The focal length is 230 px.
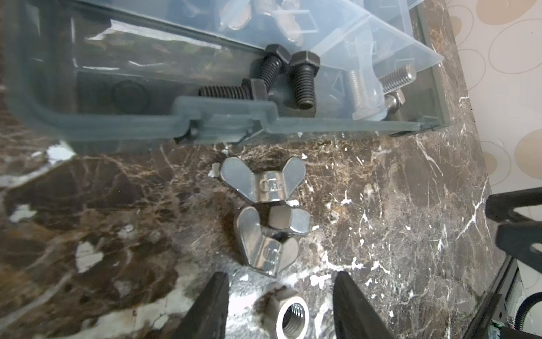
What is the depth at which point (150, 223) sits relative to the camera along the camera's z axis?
0.350 feet

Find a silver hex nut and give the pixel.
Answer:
(286, 316)

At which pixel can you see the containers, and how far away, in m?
[225,123], 0.083 m

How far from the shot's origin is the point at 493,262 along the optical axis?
40.6cm

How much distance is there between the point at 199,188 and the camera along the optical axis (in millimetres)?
122

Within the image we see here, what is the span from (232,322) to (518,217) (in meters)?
0.211

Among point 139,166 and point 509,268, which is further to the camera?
point 509,268

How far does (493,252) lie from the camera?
1.350 feet

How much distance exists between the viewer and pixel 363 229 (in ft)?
0.645

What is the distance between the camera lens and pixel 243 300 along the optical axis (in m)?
0.128

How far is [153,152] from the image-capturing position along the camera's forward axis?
111mm

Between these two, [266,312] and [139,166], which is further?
[266,312]

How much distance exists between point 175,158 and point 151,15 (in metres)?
0.067

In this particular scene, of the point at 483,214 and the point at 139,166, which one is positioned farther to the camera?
the point at 483,214

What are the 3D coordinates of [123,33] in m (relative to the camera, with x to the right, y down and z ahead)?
(-0.070, -0.061, 0.108)

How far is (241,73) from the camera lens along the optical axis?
0.473ft

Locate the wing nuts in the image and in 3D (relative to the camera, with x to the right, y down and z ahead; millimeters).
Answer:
(262,184), at (-4, 8, 128)

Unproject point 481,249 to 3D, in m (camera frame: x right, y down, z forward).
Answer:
(0.354, 0.126, 0.375)

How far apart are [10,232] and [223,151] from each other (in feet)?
0.278

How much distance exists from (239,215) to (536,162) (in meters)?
0.681
